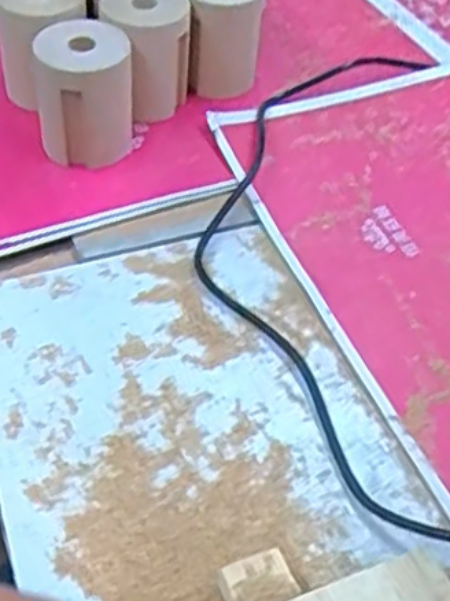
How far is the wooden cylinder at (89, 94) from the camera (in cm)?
69.7
